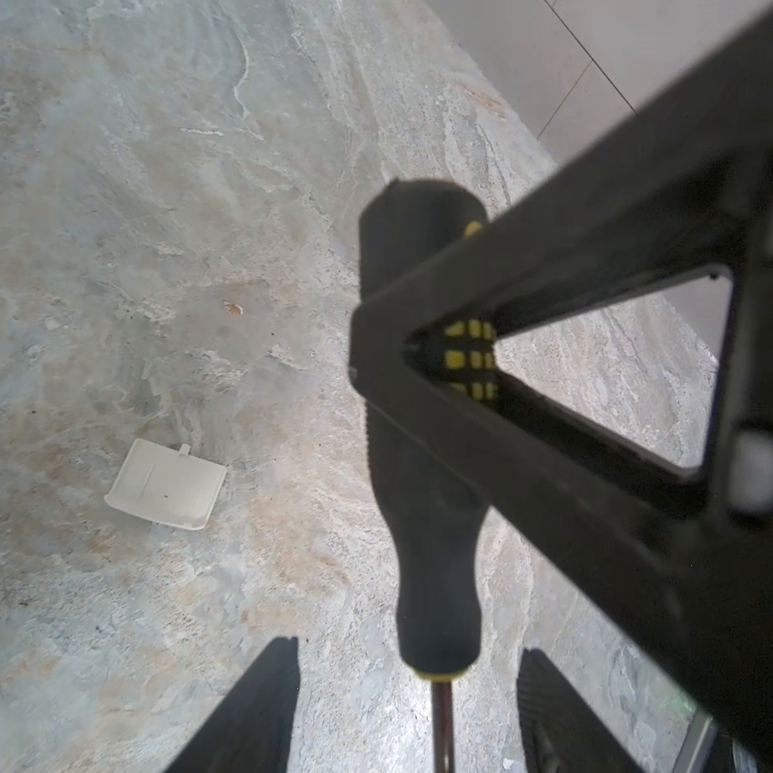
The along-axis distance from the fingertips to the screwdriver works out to 28 mm.
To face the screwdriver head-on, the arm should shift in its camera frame up.
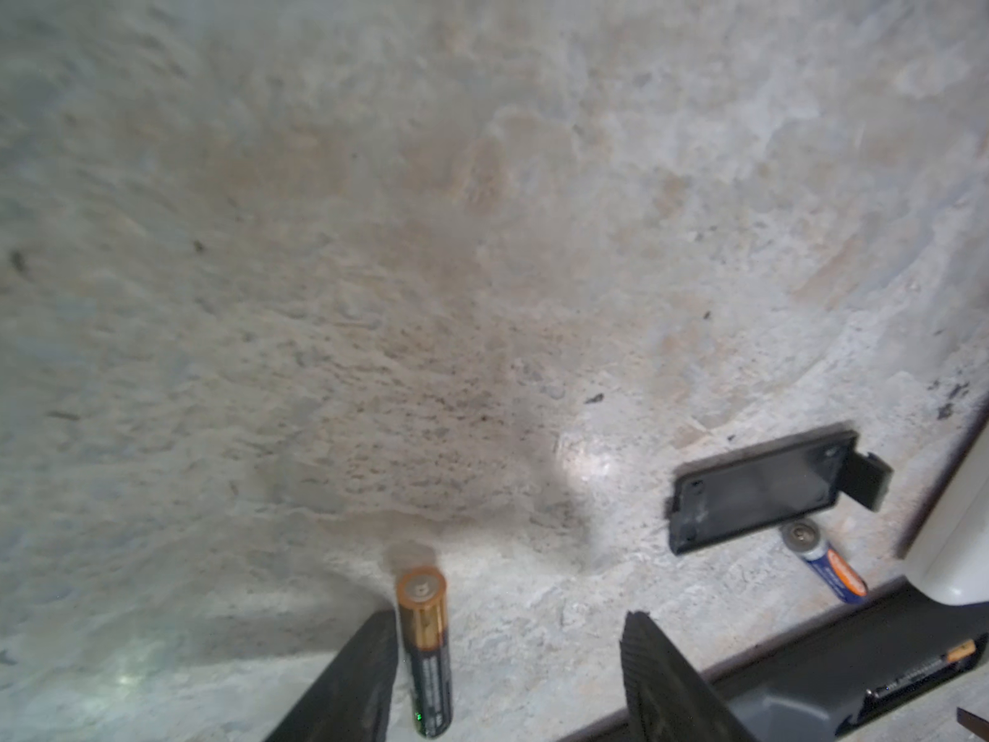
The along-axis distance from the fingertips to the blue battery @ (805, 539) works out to 23 mm.
